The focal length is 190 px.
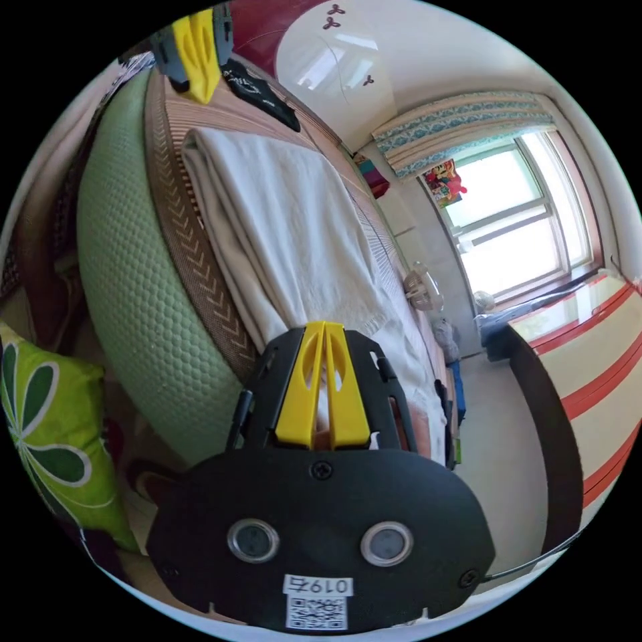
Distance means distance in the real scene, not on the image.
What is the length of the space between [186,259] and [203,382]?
12.4 cm

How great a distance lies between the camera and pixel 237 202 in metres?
0.172

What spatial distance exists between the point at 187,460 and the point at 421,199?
2.715 metres

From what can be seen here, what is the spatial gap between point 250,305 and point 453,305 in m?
2.692

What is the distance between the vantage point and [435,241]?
196.7 centimetres

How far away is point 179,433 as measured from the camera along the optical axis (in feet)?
0.419

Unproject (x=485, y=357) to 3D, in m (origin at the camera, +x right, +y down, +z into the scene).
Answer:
(2.363, 0.472, 2.133)

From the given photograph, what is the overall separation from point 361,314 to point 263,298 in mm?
196

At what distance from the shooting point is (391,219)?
2063 millimetres

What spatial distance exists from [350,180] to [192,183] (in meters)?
1.323

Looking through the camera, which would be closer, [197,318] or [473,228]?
[197,318]

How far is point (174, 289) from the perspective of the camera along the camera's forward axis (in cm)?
14.6

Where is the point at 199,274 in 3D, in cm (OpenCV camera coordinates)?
(-12.8, -5.2, 16.5)

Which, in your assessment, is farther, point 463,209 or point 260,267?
point 463,209

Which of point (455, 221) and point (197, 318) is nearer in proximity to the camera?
point (197, 318)

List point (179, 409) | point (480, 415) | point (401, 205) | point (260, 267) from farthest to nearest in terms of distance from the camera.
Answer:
point (401, 205)
point (480, 415)
point (260, 267)
point (179, 409)

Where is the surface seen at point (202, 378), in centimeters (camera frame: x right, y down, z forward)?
(-11.5, 5.0, 15.2)

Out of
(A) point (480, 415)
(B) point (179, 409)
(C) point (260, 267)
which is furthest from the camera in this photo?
(A) point (480, 415)

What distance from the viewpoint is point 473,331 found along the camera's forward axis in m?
2.185

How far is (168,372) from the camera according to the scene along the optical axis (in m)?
0.133

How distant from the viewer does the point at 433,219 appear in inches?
73.77

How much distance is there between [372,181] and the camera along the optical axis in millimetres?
1924

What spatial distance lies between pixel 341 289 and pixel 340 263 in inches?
2.05
